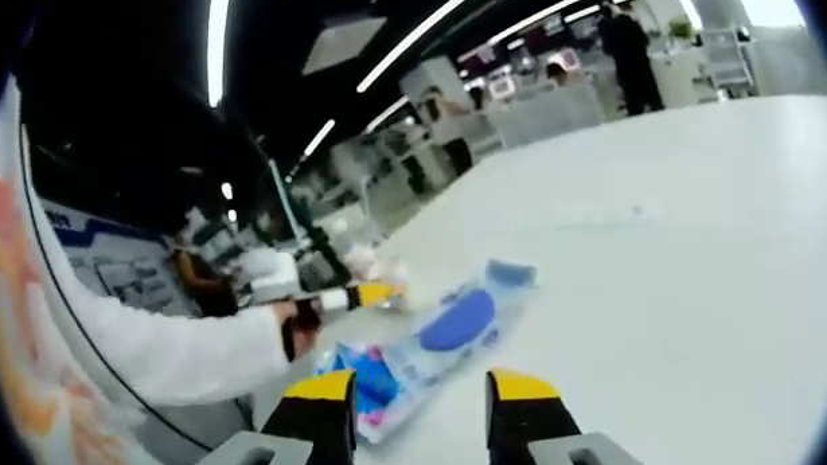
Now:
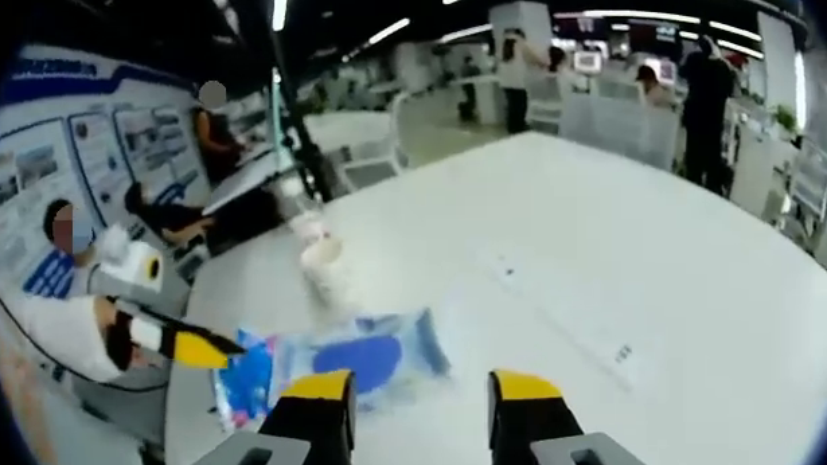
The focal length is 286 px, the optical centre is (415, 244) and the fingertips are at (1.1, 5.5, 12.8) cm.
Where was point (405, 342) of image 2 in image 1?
[489, 288]
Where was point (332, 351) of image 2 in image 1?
[431, 329]
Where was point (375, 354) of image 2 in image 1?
[472, 306]
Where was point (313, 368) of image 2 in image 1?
[425, 346]
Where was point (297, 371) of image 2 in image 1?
[411, 357]
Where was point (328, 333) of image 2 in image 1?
[421, 321]
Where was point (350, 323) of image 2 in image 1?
[435, 306]
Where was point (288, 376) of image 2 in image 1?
[406, 363]
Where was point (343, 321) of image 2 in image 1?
[428, 309]
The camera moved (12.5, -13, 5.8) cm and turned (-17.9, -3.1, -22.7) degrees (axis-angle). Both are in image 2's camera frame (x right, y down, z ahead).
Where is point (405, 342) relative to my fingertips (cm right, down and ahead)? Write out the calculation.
In image 1: (489, 288)
Lens distortion: small
Corrected for the turn = (489, 288) rotated by (17.9, 3.1, 22.7) degrees = (499, 229)
Disparity in y = 229 - 342 = -113 px
Pixels from centre = 229 - 244 = -15 px
Depth = (focal length * move down - pixels from centre * move ahead) / disparity = (286 * (-13) - (-15) * 5.8) / (-113) = (-3718 - (-87)) / (-113) = -3631 / (-113) = 32.1 cm
Right of the camera ≈ -1.1 cm
Down from the camera ≈ 11.4 cm
Offset = (right, down, depth) - fingertips = (-1.1, 11.4, 32.1) - (1.1, 5.5, 12.8) = (-2.2, 5.9, 19.3) cm
If I closed now, would that point be between the fingertips? no
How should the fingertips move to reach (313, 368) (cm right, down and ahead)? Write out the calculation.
In image 1: (425, 346)
Lens distortion: too large to triangulate
Estimated depth ≈ 30.3 cm
Right of the camera ≈ -12.1 cm
Down from the camera ≈ 14.8 cm
Offset = (right, down, depth) - fingertips = (-12.1, 14.8, 30.3) - (1.1, 5.5, 12.8) = (-13.2, 9.3, 17.5) cm
If I closed now, would that point be between the fingertips? no
